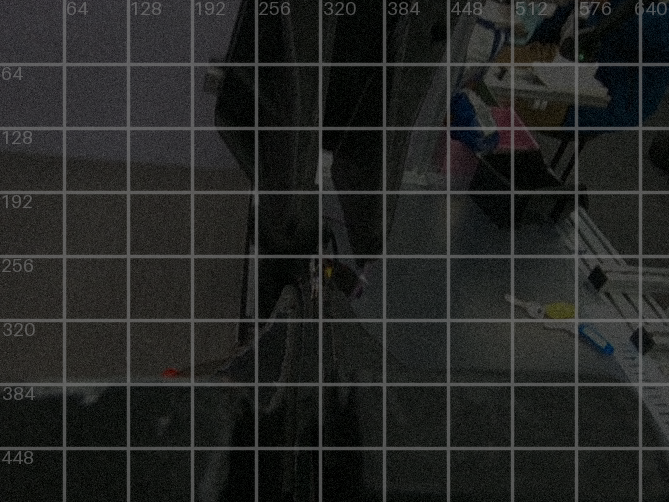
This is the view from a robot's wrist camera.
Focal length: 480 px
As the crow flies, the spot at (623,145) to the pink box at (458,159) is 284.9 cm.
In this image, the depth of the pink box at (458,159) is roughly 84.8 cm.
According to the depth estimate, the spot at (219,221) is 68.3 cm from the camera.
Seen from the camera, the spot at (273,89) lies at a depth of 16.7 cm.
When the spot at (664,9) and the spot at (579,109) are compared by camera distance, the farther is the spot at (579,109).
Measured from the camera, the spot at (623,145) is 309.3 cm away.
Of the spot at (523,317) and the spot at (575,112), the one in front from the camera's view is the spot at (523,317).
